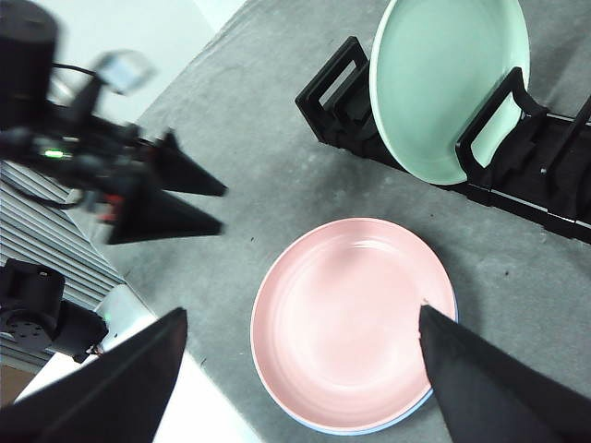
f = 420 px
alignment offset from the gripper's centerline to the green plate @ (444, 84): Right: 14 cm, then up: 5 cm.
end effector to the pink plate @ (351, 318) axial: 24 cm.
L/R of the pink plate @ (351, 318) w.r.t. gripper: Right.
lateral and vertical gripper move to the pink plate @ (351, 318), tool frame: Right: 5 cm, then down: 17 cm.
